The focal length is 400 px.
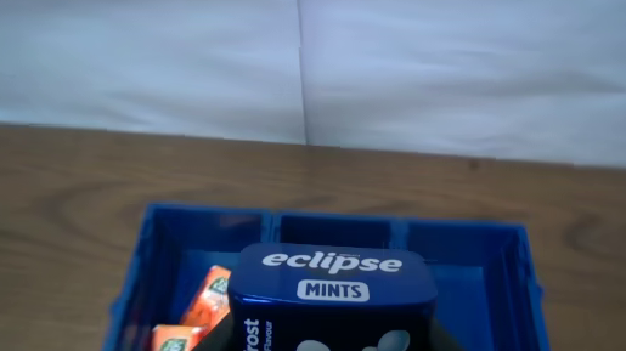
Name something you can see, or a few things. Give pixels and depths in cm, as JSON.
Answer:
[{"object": "tray", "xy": [523, 298], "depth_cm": 28.3}, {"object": "mint tin", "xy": [331, 316], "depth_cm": 6.4}]

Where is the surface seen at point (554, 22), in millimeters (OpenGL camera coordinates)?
(171, 108, -273)

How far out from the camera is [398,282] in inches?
2.76

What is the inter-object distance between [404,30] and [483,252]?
0.198 meters

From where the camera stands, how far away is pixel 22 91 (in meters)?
0.444

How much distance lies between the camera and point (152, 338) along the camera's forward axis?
0.311m

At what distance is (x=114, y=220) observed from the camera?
411 millimetres

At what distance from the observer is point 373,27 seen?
303 mm

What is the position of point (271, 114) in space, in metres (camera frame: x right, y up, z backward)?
(-0.041, 0.061, -0.410)

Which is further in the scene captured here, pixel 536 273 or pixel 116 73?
pixel 116 73

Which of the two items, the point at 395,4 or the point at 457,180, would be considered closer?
the point at 395,4

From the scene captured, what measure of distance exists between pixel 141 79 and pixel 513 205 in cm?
39.9

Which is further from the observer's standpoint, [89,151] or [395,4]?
[89,151]

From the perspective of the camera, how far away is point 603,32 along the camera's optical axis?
0.897 ft

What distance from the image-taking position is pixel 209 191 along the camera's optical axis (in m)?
0.428

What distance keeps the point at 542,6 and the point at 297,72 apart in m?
0.194

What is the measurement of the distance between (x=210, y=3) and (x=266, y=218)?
6.67 inches

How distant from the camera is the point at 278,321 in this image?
64 millimetres
